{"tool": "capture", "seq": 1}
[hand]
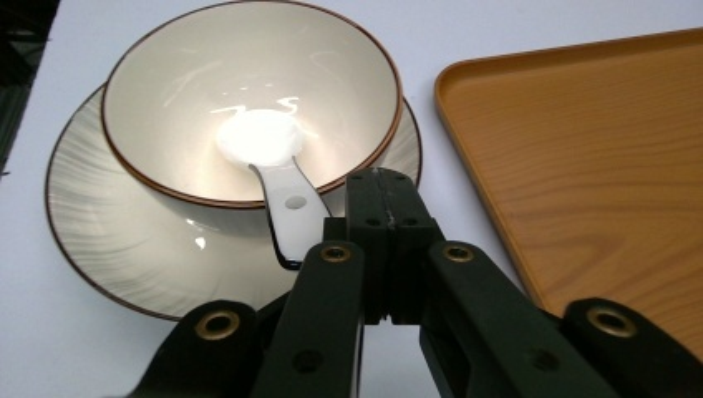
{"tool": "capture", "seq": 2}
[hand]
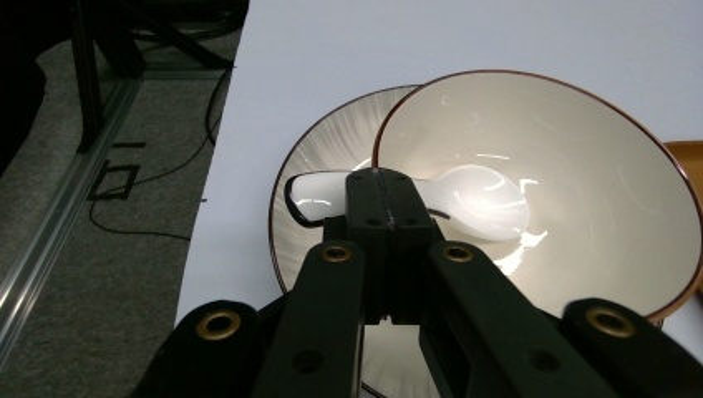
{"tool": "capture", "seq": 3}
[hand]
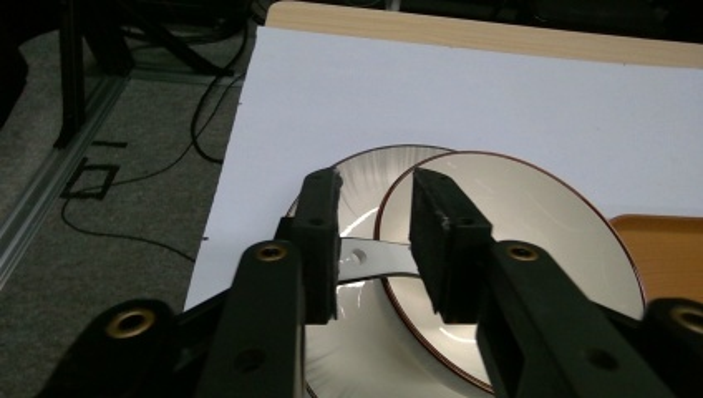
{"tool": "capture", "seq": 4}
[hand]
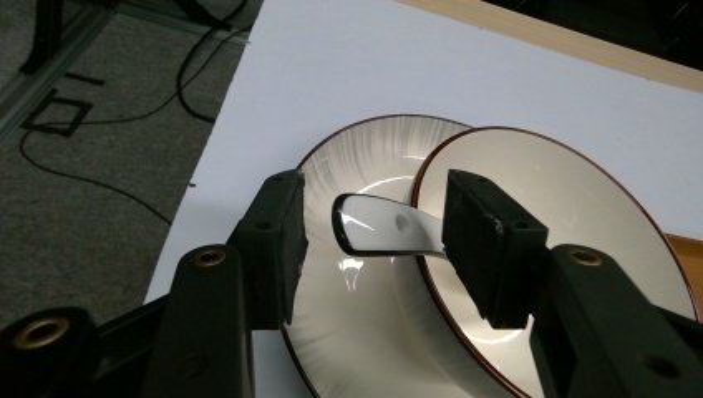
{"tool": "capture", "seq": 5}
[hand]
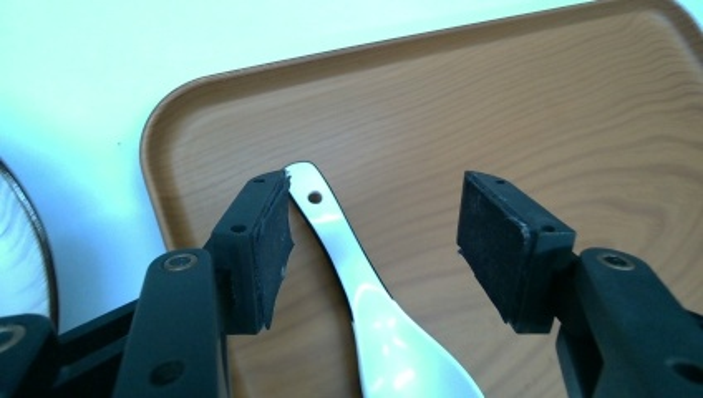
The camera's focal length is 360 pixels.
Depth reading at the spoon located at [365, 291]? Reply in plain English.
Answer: The depth is 0.140 metres.
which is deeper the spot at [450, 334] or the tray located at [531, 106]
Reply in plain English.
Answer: The tray located at [531, 106], it's more distant.
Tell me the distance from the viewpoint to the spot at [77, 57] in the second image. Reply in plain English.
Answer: Approximately 1.008 metres.
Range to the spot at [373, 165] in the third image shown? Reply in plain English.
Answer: 0.238 metres or so.
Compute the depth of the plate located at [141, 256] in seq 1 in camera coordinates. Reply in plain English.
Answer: It's 0.167 metres away.
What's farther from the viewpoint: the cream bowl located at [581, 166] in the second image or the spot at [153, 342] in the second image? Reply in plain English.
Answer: It would be the spot at [153, 342] in the second image.
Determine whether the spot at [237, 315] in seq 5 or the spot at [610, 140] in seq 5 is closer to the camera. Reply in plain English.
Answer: The spot at [237, 315] in seq 5.
